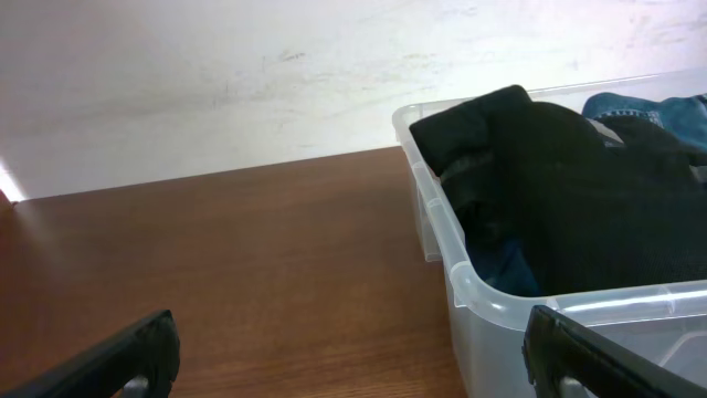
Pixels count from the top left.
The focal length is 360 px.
(1) What is the depth value of the spot at (x=610, y=313)?
Solution: 14.4 cm
(2) What is the true 3D distance from the spot at (x=545, y=192) to the spot at (x=130, y=117)?
Solution: 60.9 cm
(3) Of the spot at (x=112, y=309) and the spot at (x=130, y=117), which is a longer way from the camera?
Solution: The spot at (x=130, y=117)
(4) Checking: how far is the spot at (x=540, y=360) from my camera right now?
Solution: 8.7 cm
(5) Depth-wise, which is further back, the spot at (x=545, y=192) or the spot at (x=293, y=161)?
Solution: The spot at (x=293, y=161)
(6) What depth would a depth sensor at the camera report for the spot at (x=344, y=55)?
Solution: 55.2 cm
